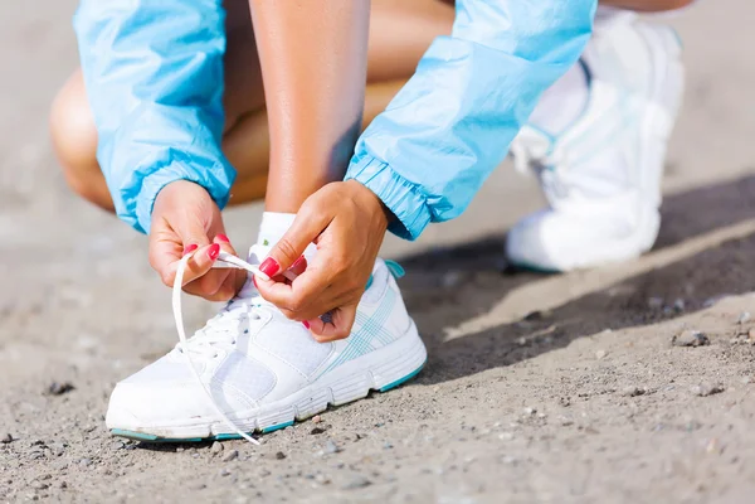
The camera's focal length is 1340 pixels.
Q: longest dimension the shoe sole seen at x=307, y=398
[millimetres]
A: About 255 millimeters.
Q: i wonder if the white sneaker seen at x=269, y=368 is wider than 60 millimeters
Answer yes or no.
A: yes
Q: Roughly how long would you say the white sneaker seen at x=269, y=368 is, in millimetres?
A: I'd guess 249 millimeters.
Q: the elastic cuff seen at x=166, y=179, width
[millimetres]
A: roughly 82 millimeters
Q: dist the shoe sole seen at x=307, y=398 to the elastic cuff seen at x=166, y=179, in millimetres?
A: Just about 219 millimeters.
